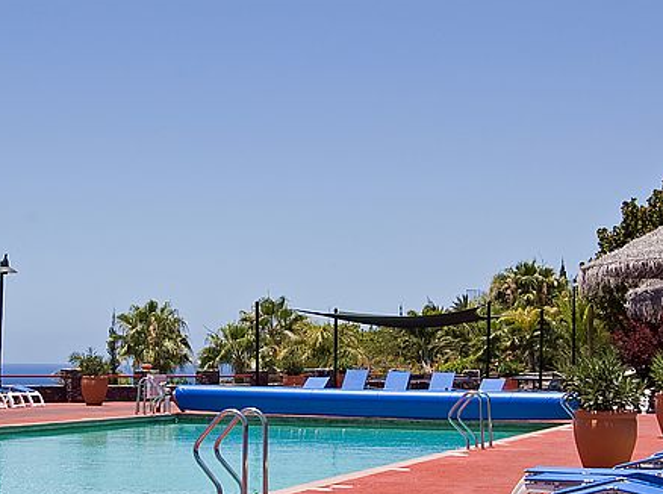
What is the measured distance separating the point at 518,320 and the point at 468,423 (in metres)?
13.3

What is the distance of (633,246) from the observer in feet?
30.9

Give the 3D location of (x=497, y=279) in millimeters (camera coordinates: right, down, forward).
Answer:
(4757, 959, 39710)

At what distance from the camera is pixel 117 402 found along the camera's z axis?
28.5 meters

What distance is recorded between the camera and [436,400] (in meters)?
22.5

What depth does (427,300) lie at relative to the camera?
135 ft

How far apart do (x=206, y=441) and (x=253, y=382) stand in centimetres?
1095

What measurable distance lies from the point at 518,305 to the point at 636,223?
940 centimetres

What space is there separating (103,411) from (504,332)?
13186 mm

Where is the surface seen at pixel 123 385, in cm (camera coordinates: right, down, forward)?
(-468, 311, 3016)

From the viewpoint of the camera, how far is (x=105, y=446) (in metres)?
18.2

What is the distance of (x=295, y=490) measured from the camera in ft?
32.9

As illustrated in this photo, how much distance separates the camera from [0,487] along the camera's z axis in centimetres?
1276

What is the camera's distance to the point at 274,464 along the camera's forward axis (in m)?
15.5

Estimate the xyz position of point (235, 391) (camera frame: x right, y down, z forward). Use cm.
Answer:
(-173, 261, 2436)

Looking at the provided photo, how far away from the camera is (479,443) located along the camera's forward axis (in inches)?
652

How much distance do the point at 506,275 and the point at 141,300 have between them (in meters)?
10.9
